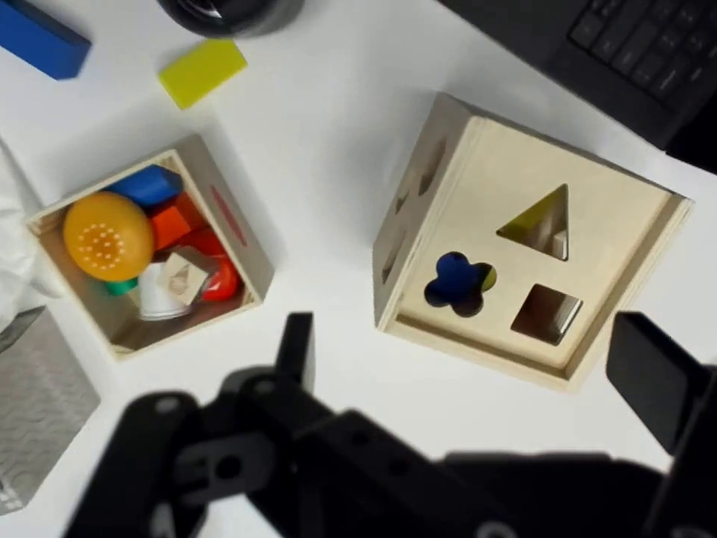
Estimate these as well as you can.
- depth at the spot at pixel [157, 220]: 16.7 inches
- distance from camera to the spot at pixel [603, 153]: 17.2 inches
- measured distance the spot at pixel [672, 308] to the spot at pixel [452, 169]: 12.0 inches
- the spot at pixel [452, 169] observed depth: 12.0 inches
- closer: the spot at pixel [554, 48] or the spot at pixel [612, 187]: the spot at pixel [612, 187]
